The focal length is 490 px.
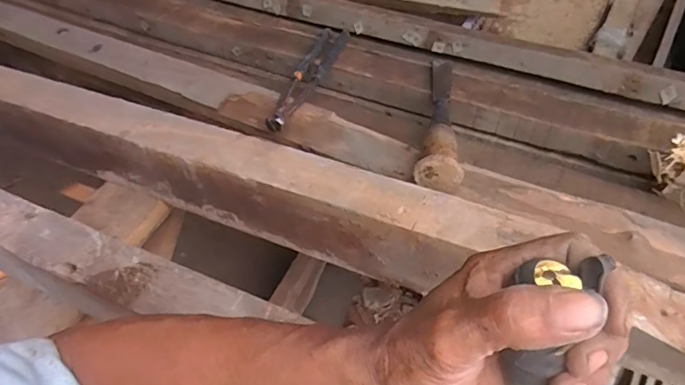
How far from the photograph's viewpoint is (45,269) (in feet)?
1.54

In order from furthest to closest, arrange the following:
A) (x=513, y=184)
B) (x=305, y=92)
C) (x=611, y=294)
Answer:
(x=305, y=92)
(x=513, y=184)
(x=611, y=294)

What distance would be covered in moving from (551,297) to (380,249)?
12.39 inches

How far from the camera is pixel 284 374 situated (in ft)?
0.92

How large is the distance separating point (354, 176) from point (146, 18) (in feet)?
1.80

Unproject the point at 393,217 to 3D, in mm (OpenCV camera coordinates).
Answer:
(49, 24, 472)

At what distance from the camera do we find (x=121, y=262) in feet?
1.53

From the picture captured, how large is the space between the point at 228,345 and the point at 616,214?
1.345 feet

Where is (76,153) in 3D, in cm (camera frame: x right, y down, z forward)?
(-35.6, -5.2, 65.3)

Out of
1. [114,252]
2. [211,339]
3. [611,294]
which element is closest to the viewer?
[611,294]

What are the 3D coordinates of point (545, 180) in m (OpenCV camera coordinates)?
(0.231, -0.013, 0.557)

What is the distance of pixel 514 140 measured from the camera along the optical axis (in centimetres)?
62.4

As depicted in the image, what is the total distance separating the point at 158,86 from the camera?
0.71 metres

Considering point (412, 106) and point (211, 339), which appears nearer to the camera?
point (211, 339)

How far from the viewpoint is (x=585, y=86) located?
619mm

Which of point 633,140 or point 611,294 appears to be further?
point 633,140

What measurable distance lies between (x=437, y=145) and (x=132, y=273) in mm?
341

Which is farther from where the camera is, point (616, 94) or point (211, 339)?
point (616, 94)

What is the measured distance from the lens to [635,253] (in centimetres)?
48.6

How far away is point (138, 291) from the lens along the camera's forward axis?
0.45 meters

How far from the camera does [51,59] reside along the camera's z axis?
0.81m

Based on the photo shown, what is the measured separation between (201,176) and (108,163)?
16.6cm

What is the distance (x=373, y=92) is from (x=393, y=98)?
3.2 cm
